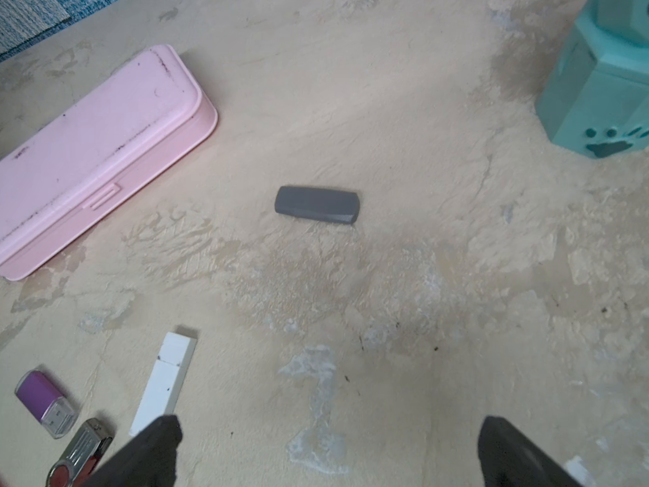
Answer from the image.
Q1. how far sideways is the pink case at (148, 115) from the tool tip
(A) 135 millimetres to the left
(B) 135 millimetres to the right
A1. A

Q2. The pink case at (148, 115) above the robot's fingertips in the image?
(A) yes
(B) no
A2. A

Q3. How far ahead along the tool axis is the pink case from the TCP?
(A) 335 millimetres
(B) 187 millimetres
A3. B

